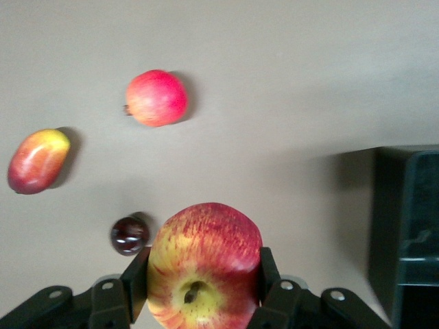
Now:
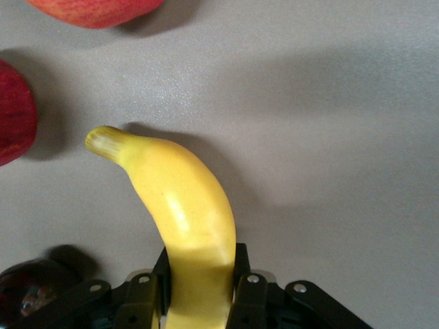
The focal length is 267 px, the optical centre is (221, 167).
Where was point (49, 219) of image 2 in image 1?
[132, 200]
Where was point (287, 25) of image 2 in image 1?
[224, 120]
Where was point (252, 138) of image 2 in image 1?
[215, 160]
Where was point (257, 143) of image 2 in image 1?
[218, 161]
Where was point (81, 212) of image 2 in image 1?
[147, 195]
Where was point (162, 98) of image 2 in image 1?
[181, 147]
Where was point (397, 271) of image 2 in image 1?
[278, 209]
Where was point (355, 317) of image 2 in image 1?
on the gripper
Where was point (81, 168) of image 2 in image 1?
[147, 176]
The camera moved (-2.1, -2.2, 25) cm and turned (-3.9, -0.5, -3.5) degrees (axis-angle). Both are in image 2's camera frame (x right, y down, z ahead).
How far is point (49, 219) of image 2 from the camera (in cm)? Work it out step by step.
Same point in image 1: (132, 200)
Lens distortion: small
Without the rotation = (132, 200) rotated by (3.9, 0.5, 3.5) degrees = (134, 176)
Disparity in x = 134 - 49 = 85 px
Pixels from centre = 134 - 221 = -87 px
Depth = (focal length * move right - pixels from centre * move ahead) / disparity = (267 * (-2.1) - (-87) * 25) / 85 = (-560.7 - (-2175)) / 85 = 1614.3 / 85 = 19.0 cm
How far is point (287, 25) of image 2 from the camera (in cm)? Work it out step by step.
Same point in image 1: (224, 120)
Lens distortion: small
Without the rotation = (224, 120) rotated by (3.9, 0.5, 3.5) degrees = (230, 101)
Disparity in y = 101 - 25 = 76 px
Pixels from centre = 101 - 167 = -66 px
Depth = (focal length * move down - pixels from centre * move ahead) / disparity = (267 * (-2.2) - (-66) * 25) / 76 = (-587.4 - (-1650)) / 76 = 1062.6 / 76 = 14.0 cm
